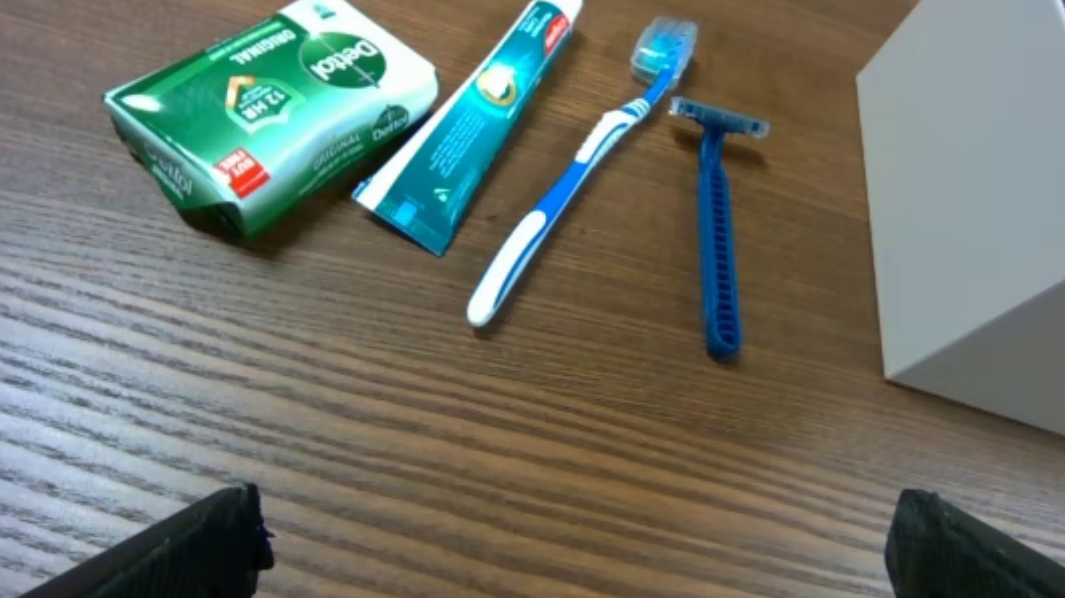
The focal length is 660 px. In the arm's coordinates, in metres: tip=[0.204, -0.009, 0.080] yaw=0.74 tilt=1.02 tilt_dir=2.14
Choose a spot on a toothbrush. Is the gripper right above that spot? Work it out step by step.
Toothbrush: at (665, 47)
Going straight down, the gripper lands at: (473, 593)
Offset right in the image ~ 0.063 m
Offset up in the image ~ 0.228 m
Image right, in the arm's axes = (cos(yaw), sin(yaw)) = (cos(0.74), sin(0.74)) = (0.738, 0.674)
Image up, in the arm's axes = (-sin(yaw), cos(yaw)) = (-0.674, 0.738)
Move = offset right * image right + offset up * image up = 0.063 * (0.738, 0.674) + 0.228 * (-0.674, 0.738) = (-0.107, 0.211) m
Target = tip + move = (0.204, -0.009) + (-0.107, 0.211) = (0.097, 0.202) m
Distance to move = sqrt((-0.107)**2 + 0.211**2) = 0.237 m
Lined up (within 0.02 m)? 0.237 >= 0.02, so no
